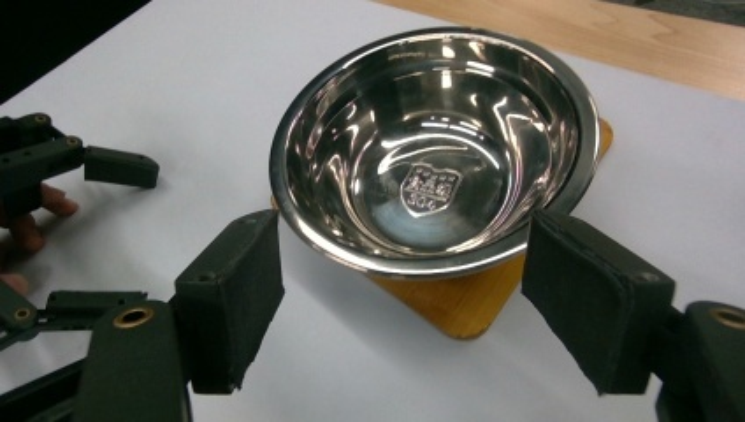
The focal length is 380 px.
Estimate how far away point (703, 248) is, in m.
0.162
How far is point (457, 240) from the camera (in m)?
0.183
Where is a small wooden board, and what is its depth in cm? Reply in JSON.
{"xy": [461, 305], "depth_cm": 16.8}
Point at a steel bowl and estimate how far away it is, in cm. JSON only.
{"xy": [438, 146], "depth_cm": 21.1}
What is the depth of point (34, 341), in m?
0.214
